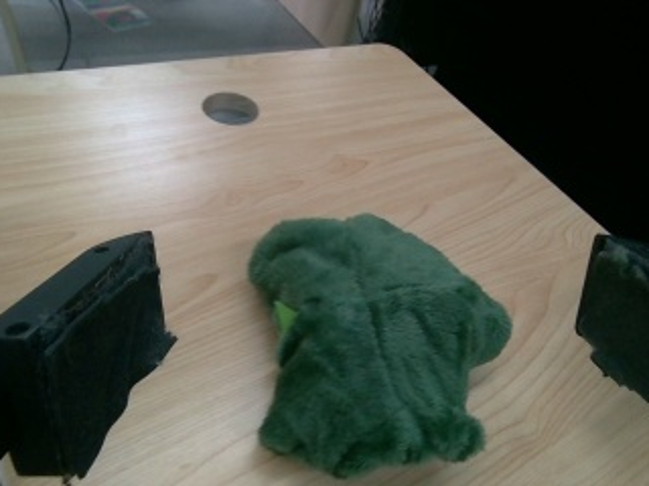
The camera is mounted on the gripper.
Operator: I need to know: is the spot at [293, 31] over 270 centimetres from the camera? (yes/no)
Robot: no
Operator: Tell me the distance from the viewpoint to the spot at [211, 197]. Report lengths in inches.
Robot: 12.5 inches
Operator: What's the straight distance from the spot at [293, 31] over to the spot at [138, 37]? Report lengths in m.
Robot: 0.684 metres
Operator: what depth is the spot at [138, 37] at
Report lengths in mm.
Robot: 1702 millimetres
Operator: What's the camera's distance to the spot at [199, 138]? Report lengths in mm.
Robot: 358 millimetres
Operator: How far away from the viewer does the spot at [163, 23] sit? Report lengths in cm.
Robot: 180.7 centimetres
